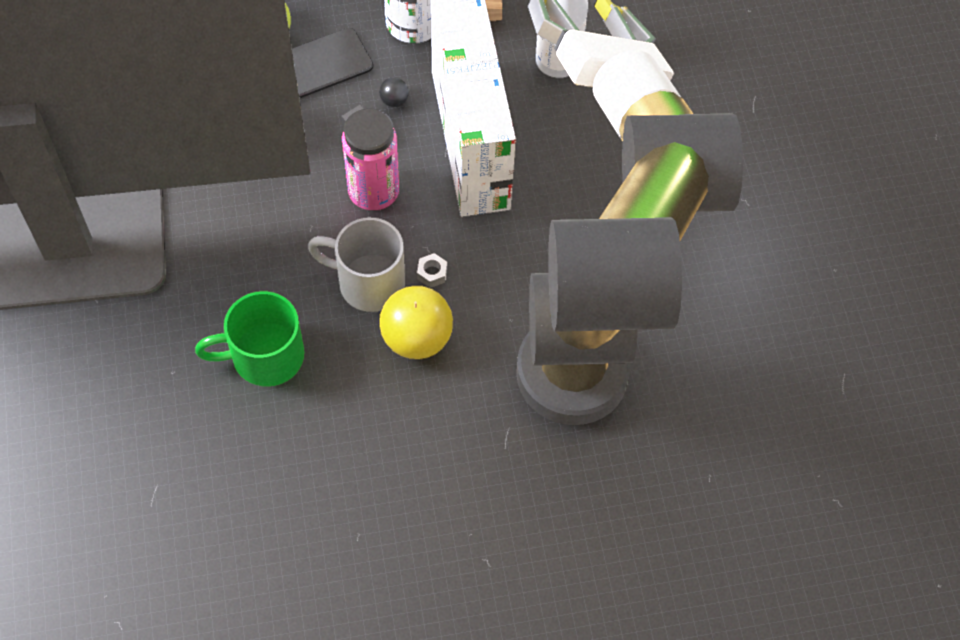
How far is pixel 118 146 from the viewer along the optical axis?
159.9 centimetres

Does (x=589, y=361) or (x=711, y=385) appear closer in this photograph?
(x=589, y=361)

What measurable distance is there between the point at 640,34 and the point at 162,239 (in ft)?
1.974

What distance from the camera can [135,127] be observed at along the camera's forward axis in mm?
1573

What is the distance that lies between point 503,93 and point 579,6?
0.178 metres

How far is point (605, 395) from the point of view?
1644 mm

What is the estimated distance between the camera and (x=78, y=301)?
1.721m

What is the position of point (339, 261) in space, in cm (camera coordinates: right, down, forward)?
(-15.6, -6.5, 165.9)

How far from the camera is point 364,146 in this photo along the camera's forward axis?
5.479 feet

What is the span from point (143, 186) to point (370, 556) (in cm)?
48.5

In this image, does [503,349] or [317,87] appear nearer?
[503,349]

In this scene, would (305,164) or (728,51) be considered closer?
(305,164)

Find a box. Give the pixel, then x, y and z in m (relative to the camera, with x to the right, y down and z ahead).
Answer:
(472, 106), at (-0.008, -0.239, 1.675)

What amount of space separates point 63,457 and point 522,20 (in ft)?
2.602

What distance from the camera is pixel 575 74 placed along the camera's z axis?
60.91 inches

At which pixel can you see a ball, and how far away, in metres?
[393,92], 1.826 metres

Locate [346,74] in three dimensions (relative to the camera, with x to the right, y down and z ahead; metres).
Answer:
(-0.167, -0.307, 1.867)

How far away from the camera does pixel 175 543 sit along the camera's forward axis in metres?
1.594

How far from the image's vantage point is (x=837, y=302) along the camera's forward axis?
1.742 metres
